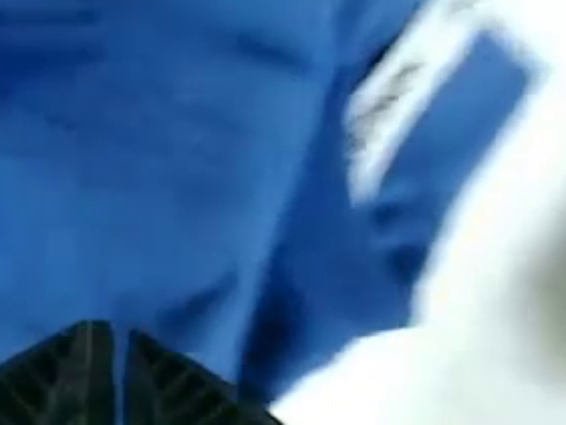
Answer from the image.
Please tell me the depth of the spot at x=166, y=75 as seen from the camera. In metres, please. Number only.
0.161
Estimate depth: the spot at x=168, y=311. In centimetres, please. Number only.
16.5
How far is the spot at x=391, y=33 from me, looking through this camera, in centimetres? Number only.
17.3
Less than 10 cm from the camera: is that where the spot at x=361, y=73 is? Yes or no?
no
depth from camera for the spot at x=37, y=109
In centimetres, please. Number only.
15.7
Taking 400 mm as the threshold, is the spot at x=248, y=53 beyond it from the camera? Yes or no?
no
